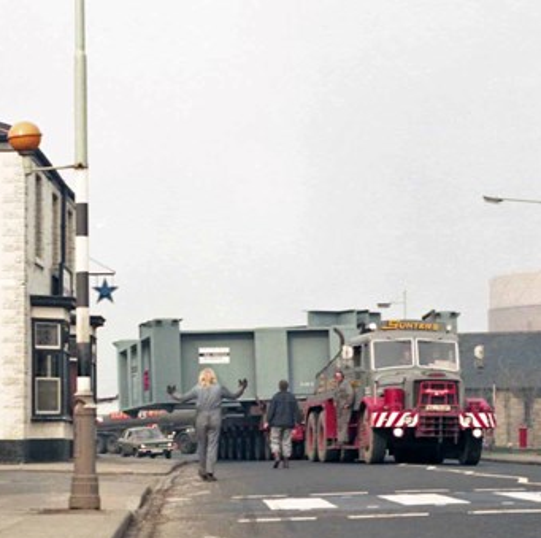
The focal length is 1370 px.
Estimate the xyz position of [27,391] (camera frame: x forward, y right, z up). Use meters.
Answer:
(33.65, -6.03, -3.02)

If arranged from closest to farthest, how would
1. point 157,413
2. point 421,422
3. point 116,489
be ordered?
1. point 116,489
2. point 421,422
3. point 157,413

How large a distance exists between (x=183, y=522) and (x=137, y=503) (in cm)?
238

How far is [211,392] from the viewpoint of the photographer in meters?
22.1

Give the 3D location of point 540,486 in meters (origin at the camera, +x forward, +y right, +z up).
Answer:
(18.25, 3.57, -2.88)

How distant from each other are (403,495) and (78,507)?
4.33 metres

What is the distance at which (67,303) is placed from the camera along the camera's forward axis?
34.6m

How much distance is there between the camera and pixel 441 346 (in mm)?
30967

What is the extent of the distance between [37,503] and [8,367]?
17884 millimetres

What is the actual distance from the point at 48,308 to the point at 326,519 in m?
22.4

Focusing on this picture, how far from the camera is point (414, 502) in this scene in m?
15.2

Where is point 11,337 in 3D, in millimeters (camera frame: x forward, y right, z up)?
(33193, -6322, -1657)

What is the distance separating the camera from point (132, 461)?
36775mm

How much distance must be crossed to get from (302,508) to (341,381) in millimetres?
17473

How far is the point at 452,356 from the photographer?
30952 mm

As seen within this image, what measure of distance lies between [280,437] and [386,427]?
7.91 feet

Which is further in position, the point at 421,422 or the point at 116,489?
the point at 421,422

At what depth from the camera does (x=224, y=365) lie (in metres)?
38.2

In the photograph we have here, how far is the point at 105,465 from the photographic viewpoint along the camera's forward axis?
30460mm

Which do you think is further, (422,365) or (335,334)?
(335,334)

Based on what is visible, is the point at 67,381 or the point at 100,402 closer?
the point at 67,381

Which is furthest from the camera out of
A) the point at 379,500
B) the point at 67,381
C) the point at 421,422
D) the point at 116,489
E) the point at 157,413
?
the point at 157,413

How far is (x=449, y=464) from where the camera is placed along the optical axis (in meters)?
31.5
